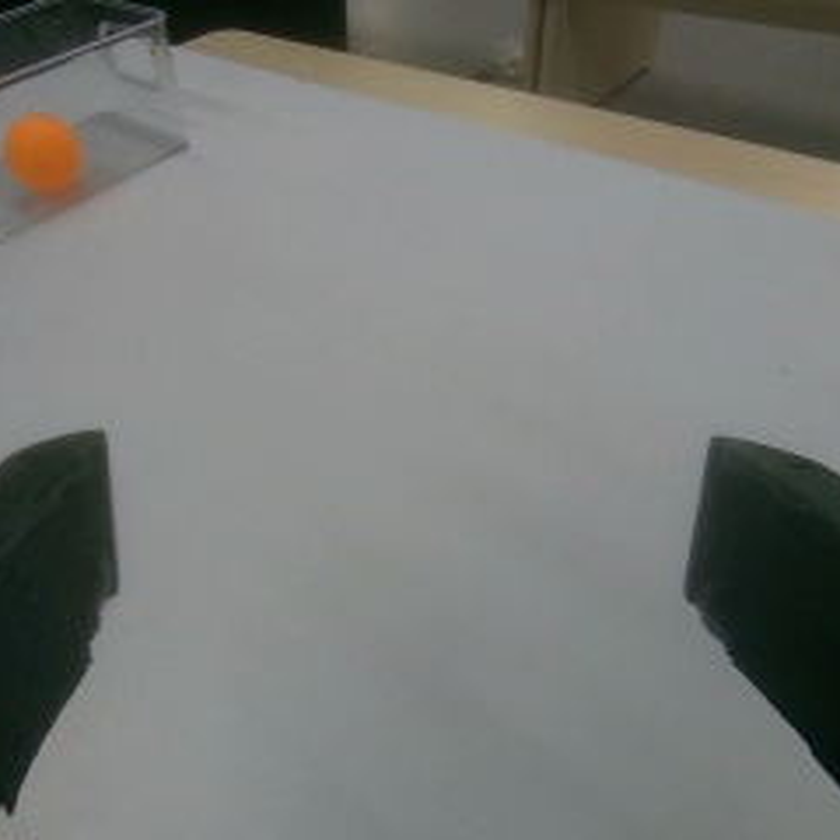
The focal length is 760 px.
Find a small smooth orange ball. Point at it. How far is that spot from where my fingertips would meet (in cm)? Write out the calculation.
Where the fingertips would meet: pixel (391, 464), depth ≈ 11.2 cm
Small smooth orange ball: pixel (40, 145), depth ≈ 38.8 cm
Ahead = object depth − fingertip depth = 38.8 − 11.2 = 27.6 cm
Right of the fingertips ≈ -15.8 cm
Down from the fingertips ≈ -14.7 cm
Straight-line distance = √(ahead² + right² + down²) = √(27.6² + (-15.8)² + (-14.7)²) = 35.0 cm
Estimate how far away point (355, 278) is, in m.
0.342
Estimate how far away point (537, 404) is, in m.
0.276
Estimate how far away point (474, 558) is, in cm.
23.2
